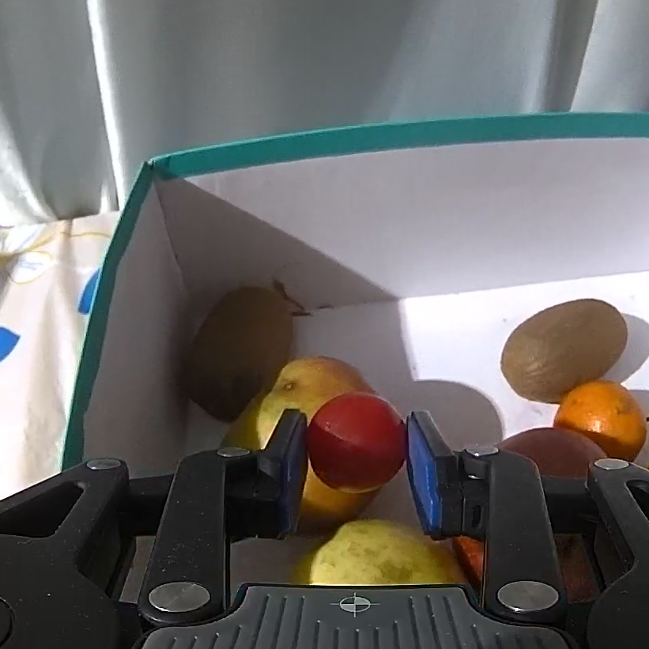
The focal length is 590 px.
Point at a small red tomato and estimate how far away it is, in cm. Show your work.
Position in the image: (357, 439)
Edges: (356, 392), (356, 491)
Apparent size = 491 - 392 = 99 px
True size: about 2.4 cm
Distance from the camera = focal length * true size / apparent size = 590 * 2.4 / 99 = 14.3 cm
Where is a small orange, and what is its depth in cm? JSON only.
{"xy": [603, 411], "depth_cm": 22.0}
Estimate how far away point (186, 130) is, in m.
0.367
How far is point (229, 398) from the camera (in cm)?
25.9
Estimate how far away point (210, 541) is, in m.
0.072
